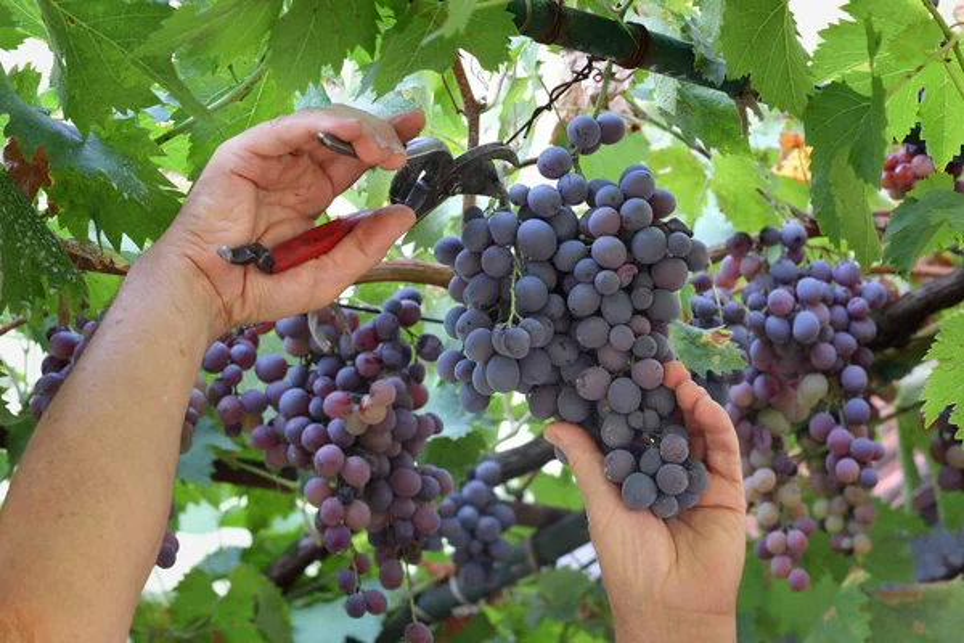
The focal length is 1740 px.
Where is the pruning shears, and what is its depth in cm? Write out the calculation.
Location: (404, 188)
Endpoints: (230, 262), (506, 147)
Size in pixels = √((506 − 230)² + (262 − 147)²) = 299 px
Actual size ≈ 19.2 cm
Depth = focal length × actual size / size in pixels = 1740 × 19.2 / 299 = 111.7 cm
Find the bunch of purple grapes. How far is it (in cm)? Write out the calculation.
Location: (580, 311)
Endpoints: (539, 156), (638, 507)
Size in pixels = √((638 − 539)² + (507 − 156)²) = 365 px
Actual size ≈ 22.7 cm
Depth = focal length × actual size / size in pixels = 1740 × 22.7 / 365 = 108.2 cm
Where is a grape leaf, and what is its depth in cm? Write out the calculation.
Location: (847, 163)
Endpoints: (844, 82), (861, 262)
Size in pixels = √((861 − 844)² + (262 − 82)²) = 181 px
Actual size ≈ 11.4 cm
Depth = focal length × actual size / size in pixels = 1740 × 11.4 / 181 = 109.6 cm
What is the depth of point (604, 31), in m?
1.119
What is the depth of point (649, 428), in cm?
109.0
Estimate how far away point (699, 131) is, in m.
1.254
